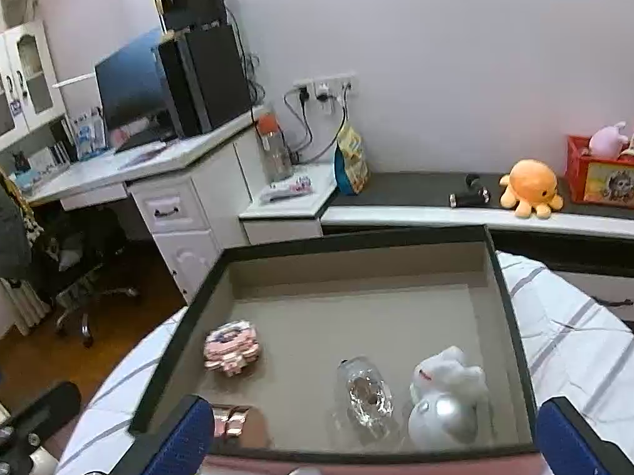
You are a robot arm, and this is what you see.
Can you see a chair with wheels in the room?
Yes, there is a wheeled chair on the left, by the desk.
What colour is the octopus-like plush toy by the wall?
Orange
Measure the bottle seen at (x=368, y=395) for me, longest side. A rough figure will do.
around 64 mm
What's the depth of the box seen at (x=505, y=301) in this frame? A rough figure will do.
around 286 mm
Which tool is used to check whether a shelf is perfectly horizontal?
A spirit level
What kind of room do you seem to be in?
A bedroom with a desk
